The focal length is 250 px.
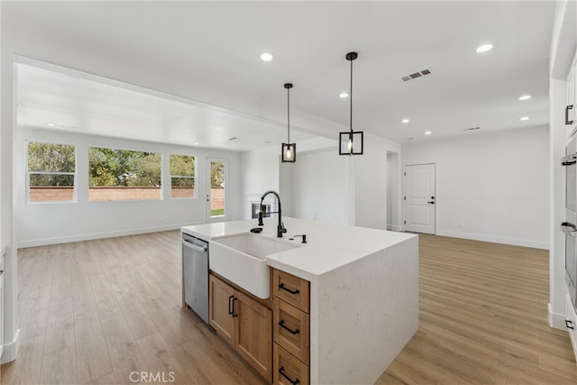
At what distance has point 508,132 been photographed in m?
5.56

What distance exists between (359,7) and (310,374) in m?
2.38

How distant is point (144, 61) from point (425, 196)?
6949 millimetres

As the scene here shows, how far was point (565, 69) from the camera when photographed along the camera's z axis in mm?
2105

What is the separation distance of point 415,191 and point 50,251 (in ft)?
28.6

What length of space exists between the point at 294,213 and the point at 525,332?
6181 mm

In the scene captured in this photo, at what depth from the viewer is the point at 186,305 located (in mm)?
2748

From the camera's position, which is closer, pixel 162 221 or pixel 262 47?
pixel 262 47

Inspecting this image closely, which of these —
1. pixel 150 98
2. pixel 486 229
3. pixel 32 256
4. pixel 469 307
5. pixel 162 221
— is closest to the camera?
pixel 469 307

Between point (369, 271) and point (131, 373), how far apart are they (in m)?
1.86

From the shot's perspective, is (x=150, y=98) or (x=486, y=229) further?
(x=486, y=229)

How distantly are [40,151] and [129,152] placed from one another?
1.70 m

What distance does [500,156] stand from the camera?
18.6ft

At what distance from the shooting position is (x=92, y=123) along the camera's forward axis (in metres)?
4.83

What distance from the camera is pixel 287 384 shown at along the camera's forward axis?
4.86ft

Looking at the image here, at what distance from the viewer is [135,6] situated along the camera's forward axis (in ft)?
5.85

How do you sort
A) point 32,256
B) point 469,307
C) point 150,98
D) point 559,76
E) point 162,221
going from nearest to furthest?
1. point 559,76
2. point 469,307
3. point 150,98
4. point 32,256
5. point 162,221

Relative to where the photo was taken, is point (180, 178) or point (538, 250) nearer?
point (538, 250)

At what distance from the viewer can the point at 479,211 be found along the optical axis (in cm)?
598

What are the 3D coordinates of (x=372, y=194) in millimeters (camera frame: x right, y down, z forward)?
(2029, 43, 5957)

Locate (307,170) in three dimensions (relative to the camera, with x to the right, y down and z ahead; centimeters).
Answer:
(60, -67, 768)

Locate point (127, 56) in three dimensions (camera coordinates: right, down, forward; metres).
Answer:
(-1.58, -1.34, 2.44)

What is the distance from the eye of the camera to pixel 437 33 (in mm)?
2086
